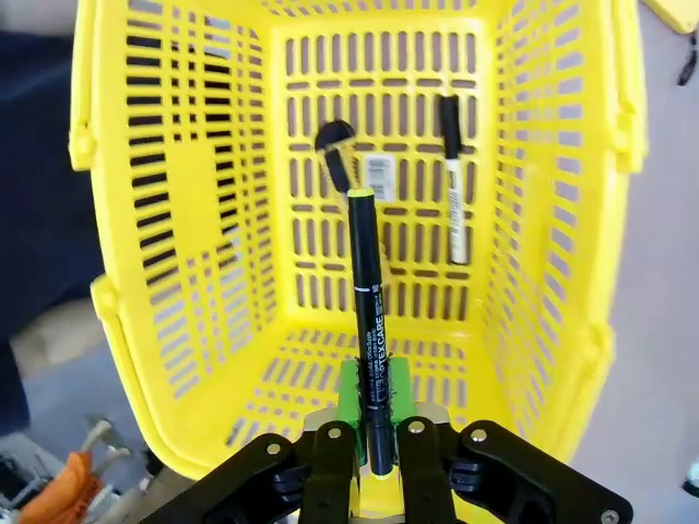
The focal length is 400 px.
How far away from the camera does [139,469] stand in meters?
2.157

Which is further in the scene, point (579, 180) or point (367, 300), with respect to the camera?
point (579, 180)

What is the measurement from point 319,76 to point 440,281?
20.5 centimetres

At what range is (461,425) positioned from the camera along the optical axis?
0.254 meters

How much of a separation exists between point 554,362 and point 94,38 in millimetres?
291

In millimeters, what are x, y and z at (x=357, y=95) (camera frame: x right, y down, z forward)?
(8, -140, 306)

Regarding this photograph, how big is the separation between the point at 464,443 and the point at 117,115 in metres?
0.219

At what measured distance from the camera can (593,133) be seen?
0.130 m

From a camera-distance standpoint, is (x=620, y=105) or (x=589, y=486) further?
(x=620, y=105)

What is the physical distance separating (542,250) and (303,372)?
212 millimetres

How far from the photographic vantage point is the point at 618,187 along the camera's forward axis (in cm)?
12.4

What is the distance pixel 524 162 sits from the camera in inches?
8.79

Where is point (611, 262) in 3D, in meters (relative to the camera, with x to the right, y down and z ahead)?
(0.106, -0.001, 0.135)

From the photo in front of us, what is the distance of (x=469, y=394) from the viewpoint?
0.919 ft

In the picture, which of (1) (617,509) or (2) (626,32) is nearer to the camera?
(1) (617,509)

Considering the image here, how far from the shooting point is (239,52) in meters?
0.269

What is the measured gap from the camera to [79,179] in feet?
1.091

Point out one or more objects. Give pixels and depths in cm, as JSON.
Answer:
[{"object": "basket", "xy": [187, 187], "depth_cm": 24.2}, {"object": "black cap", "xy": [450, 128], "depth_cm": 29.0}, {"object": "utility knife", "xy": [347, 162], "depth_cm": 31.9}, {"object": "black pen", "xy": [366, 317], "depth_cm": 12.9}]
